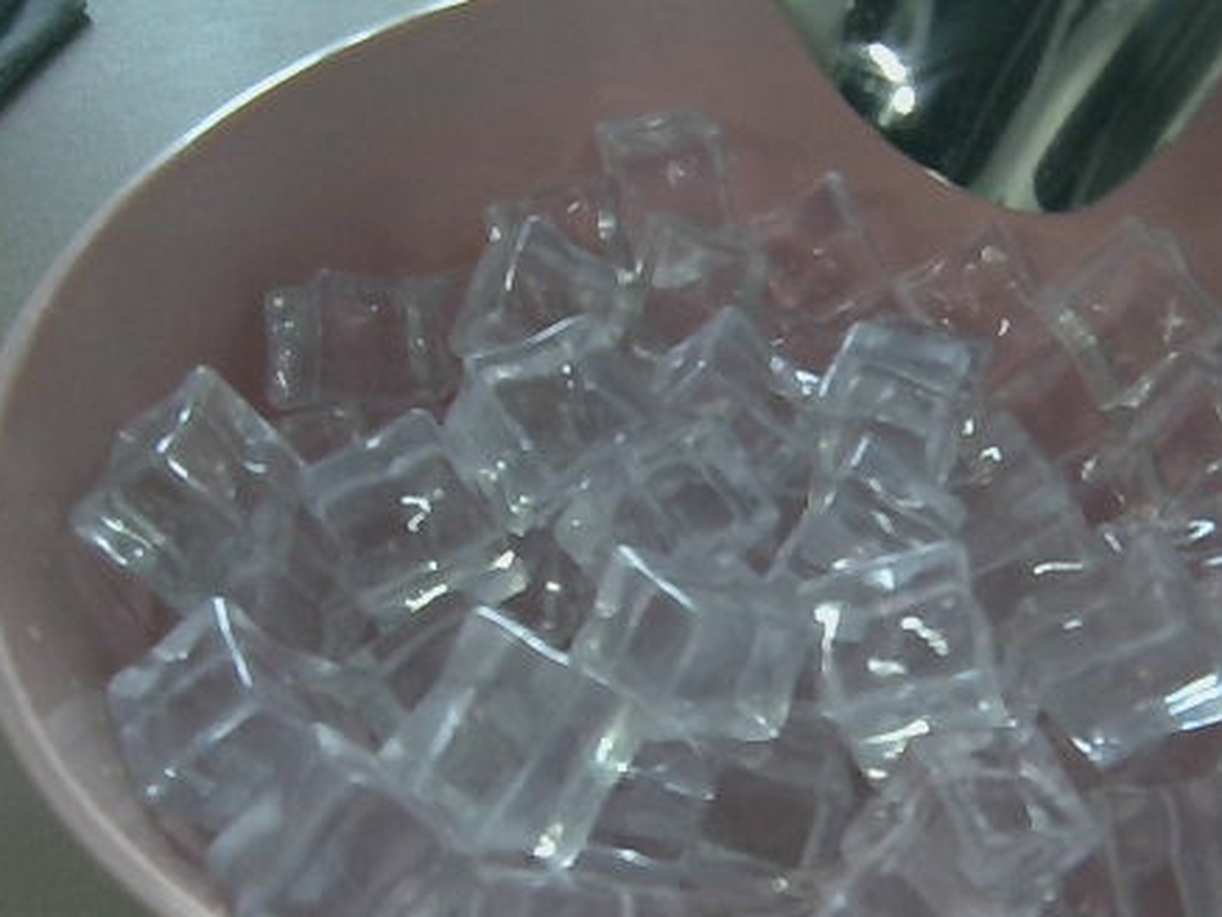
Query: From the camera, how far is the ice near (515, 739)?
[A] 16.2 centimetres
[B] 26.0 centimetres
Result: [A] 16.2 centimetres
Query: What width must the gripper clear to close on the ice near (515, 739)?
[A] 1.3 centimetres
[B] 2.5 centimetres
Result: [B] 2.5 centimetres
